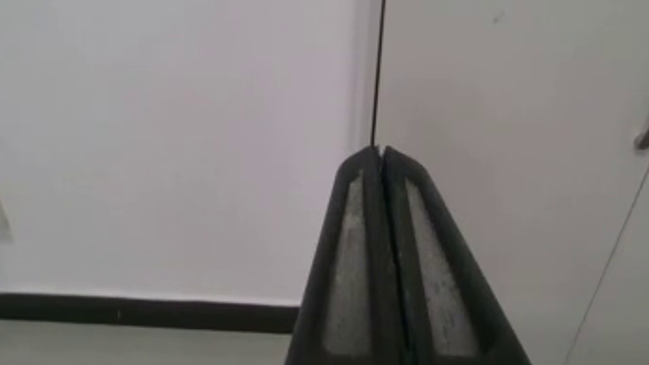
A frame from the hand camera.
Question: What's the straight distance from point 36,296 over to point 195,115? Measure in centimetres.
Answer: ~46.0 centimetres

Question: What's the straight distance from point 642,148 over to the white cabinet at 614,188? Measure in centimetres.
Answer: ~4.4 centimetres

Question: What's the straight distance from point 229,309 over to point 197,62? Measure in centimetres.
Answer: ~43.6 centimetres

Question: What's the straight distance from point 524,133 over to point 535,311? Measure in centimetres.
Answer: ~22.0 centimetres

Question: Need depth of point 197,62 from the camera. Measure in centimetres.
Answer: ~74.5 centimetres

